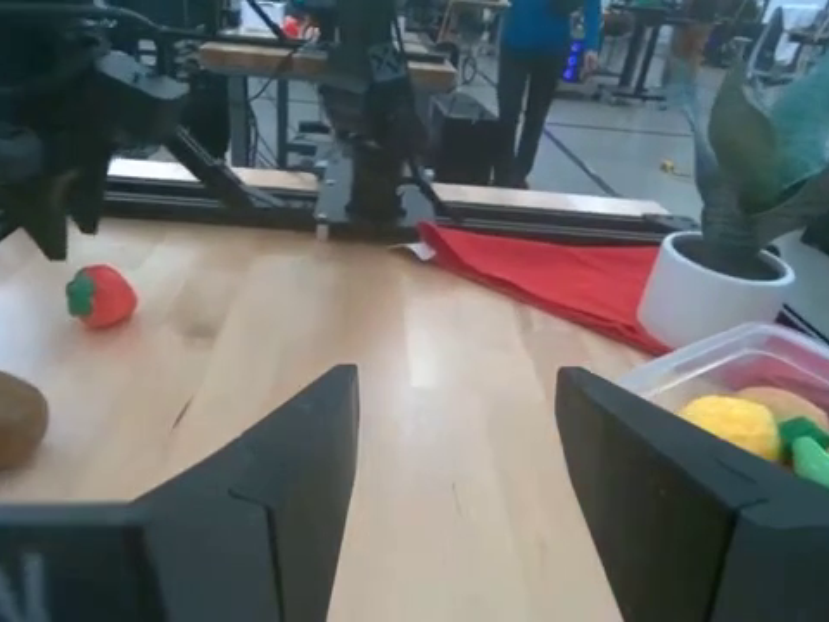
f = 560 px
1. Turning the camera which way, right or left, would fail to move the plant toward the centre of the frame?
[1] left
[2] right
1
2. To get the red cloth at pixel (582, 284) more centred, should the arm rotate the camera a bit left?
[1] yes
[2] no
2
3. If the two objects switched spots, which would shift right in the camera's view, the plant or the red fruit at pixel (99, 291)?
[1] the red fruit
[2] the plant
1
4. To blur out the part of the red cloth at pixel (582, 284) for privacy, which half of the image should I blur, left or right?
[1] right
[2] left
1
